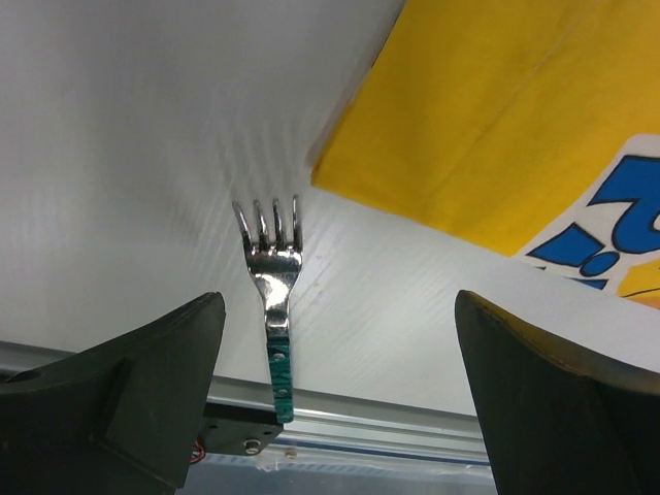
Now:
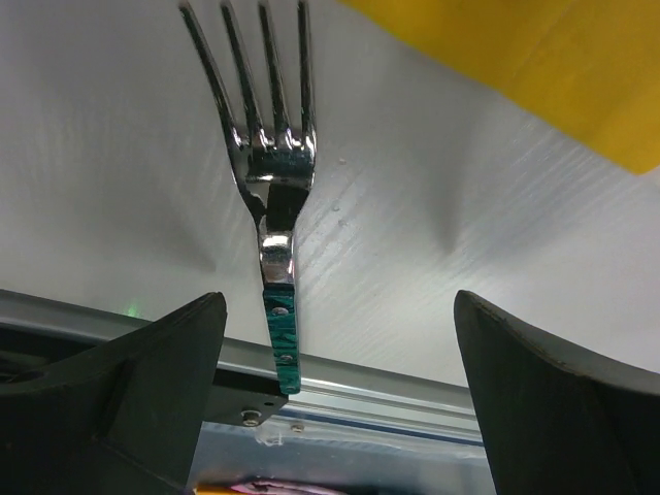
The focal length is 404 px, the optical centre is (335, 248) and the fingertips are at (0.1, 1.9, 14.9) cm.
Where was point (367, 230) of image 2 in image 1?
[338, 296]
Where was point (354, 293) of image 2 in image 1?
[334, 339]
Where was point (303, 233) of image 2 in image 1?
[294, 301]
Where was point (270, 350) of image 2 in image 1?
[270, 386]
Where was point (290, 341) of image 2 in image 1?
[286, 379]
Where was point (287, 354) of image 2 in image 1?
[283, 388]
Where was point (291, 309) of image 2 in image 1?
[287, 354]
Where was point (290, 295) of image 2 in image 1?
[286, 344]
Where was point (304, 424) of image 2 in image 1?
[297, 451]
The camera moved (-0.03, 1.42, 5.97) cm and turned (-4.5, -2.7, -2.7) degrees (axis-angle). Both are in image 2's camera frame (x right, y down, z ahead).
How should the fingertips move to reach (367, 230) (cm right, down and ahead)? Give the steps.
In image 1: (338, 296)
Lens distortion: small
With the camera's turn undone = (338, 296) rotated by (4.5, 2.7, 2.7) degrees = (355, 265)
Shift in y = 265 - 230 = 35 px
Pixels from centre = 265 - 248 = 17 px
Depth = (focal length * move down - pixels from centre * move ahead) / shift = (404 * 1.42 - 17 * 5.97) / 35 = (573.68 - 101.49) / 35 = 472.19 / 35 = 13.5 cm
Right of the camera = (x - centre x) * depth / focal length = (367 - 335) * 13.5 / 404 = 1.1 cm
Down from the camera = (y - centre y) * depth / focal length = (230 - 248) * 13.5 / 404 = -0.6 cm
From the fingertips = (right, down, depth) - fingertips = (1.1, -0.6, 13.5) - (0.1, 1.9, 14.9) = (1.0, -2.5, -1.4) cm
Between the fingers? no
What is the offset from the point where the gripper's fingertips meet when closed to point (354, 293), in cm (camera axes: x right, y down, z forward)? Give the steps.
In image 1: (334, 339)
Lens distortion: small
With the camera's turn undone = (334, 339) rotated by (4.5, 2.7, 2.7) degrees = (349, 307)
Shift in y = 307 - 293 = 14 px
Pixels from centre = 307 - 248 = 59 px
Depth = (focal length * move down - pixels from centre * move ahead) / shift = (404 * 1.42 - 59 * 5.97) / 14 = (573.68 - 352.23) / 14 = 221.45 / 14 = 15.8 cm
Right of the camera = (x - centre x) * depth / focal length = (354 - 335) * 15.8 / 404 = 0.7 cm
Down from the camera = (y - centre y) * depth / focal length = (293 - 248) * 15.8 / 404 = 1.8 cm
From the fingertips = (right, down, depth) - fingertips = (0.7, 1.8, 15.8) - (0.1, 1.9, 14.9) = (0.6, -0.1, 0.9) cm
Between the fingers? maybe
